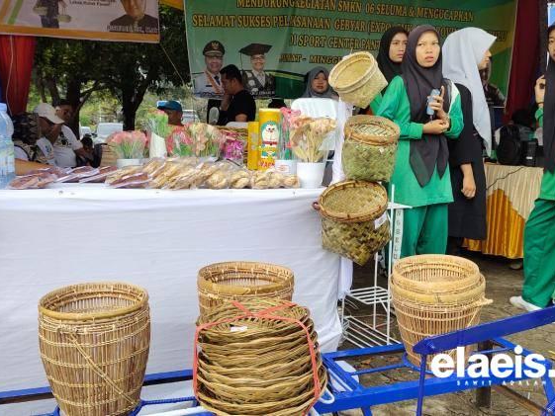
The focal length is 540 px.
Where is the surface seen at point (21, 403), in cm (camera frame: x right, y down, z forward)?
(-102, 78, 212)

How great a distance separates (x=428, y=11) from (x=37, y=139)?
15.7 feet

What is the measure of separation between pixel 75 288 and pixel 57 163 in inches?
132

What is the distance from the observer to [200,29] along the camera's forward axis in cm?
601

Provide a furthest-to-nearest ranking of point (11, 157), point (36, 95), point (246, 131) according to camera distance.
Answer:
point (36, 95) > point (246, 131) > point (11, 157)

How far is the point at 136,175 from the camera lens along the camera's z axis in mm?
2283

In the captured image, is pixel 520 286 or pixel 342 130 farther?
pixel 520 286

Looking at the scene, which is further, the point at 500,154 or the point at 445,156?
the point at 500,154

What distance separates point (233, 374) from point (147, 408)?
976mm

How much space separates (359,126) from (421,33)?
0.97 m

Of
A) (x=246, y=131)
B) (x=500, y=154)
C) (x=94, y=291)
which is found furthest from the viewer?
(x=500, y=154)

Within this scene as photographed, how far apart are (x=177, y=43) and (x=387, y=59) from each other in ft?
19.8

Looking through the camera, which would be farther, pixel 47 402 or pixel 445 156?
pixel 445 156

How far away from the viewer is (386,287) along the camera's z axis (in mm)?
4406

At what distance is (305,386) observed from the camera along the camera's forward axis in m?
1.45

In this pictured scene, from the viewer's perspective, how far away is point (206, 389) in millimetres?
1455

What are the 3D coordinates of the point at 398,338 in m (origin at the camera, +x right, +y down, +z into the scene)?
(0.72, 0.78, 3.23)

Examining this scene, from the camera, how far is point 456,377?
1.81 m

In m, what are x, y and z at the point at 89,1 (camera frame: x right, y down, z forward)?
(-2.08, -2.28, 5.92)

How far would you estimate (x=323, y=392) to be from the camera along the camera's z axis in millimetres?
1683

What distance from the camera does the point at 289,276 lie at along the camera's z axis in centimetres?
199

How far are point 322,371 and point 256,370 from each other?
24cm

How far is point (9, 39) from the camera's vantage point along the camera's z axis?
5.51m
